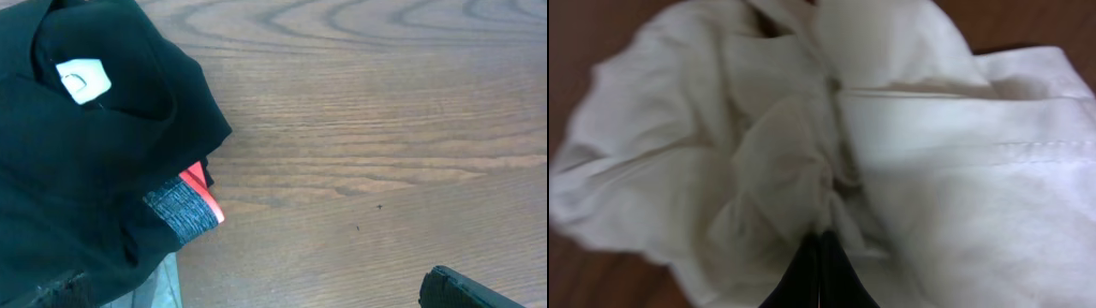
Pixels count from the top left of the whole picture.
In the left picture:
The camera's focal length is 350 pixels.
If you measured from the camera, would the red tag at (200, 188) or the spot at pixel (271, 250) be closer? the red tag at (200, 188)
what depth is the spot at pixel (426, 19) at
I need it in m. 0.530 m
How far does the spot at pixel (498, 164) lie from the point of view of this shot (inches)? 18.3 in
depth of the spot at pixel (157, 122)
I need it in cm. 24.7 cm
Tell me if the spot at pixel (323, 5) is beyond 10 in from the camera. yes
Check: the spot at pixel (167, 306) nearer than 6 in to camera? no
